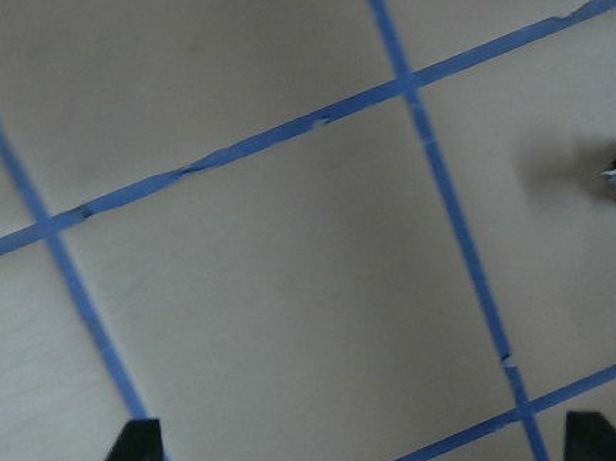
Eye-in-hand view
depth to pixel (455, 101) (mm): 413
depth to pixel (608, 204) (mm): 440
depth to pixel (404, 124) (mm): 412
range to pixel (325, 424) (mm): 450
